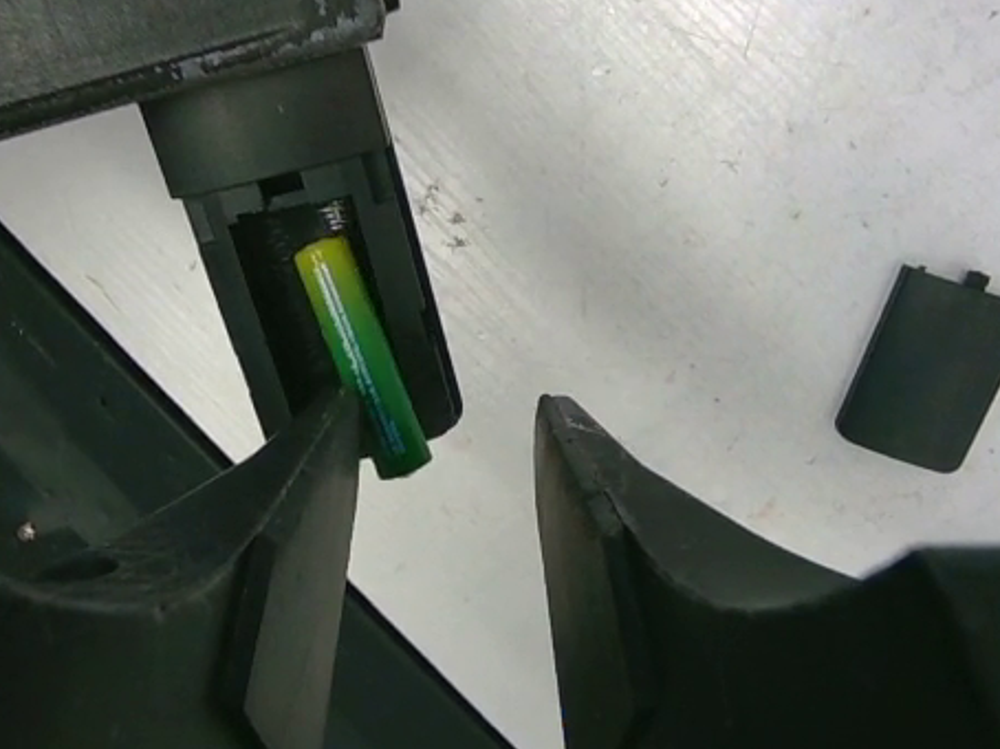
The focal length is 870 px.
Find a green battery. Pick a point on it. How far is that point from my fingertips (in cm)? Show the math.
Where the fingertips would meet: at (443, 410), depth ≈ 14.9 cm
Green battery: at (349, 324), depth ≈ 14.9 cm
Ahead = object depth - fingertip depth = 14.9 - 14.9 = 0.0 cm
Right of the fingertips ≈ -1.6 cm
Down from the fingertips ≈ -1.5 cm
Total distance = √(ahead² + right² + down²) = √(0.0² + (-1.6)² + (-1.5)²) = 2.2 cm
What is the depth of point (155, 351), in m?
0.305
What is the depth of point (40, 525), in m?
0.327
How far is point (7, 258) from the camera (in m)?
0.307
